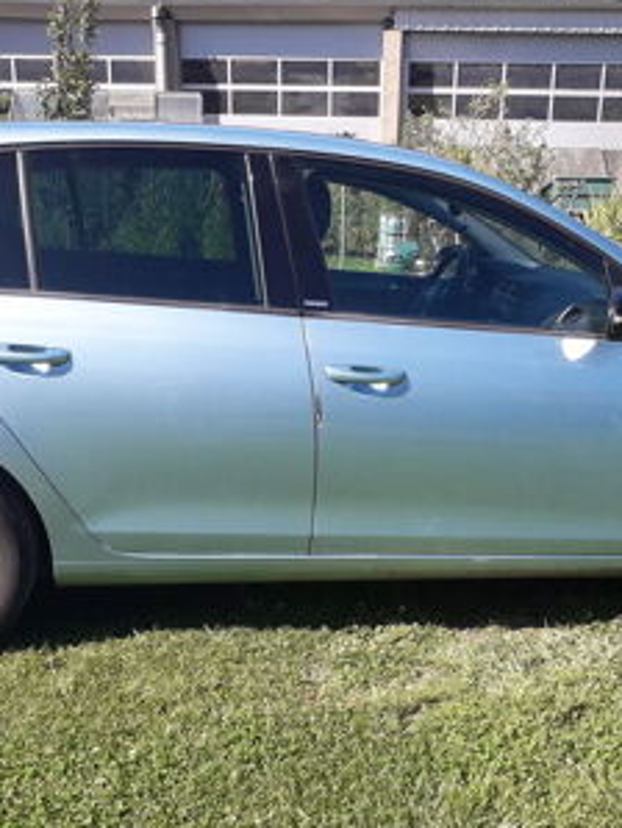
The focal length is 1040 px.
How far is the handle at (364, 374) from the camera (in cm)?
278.7
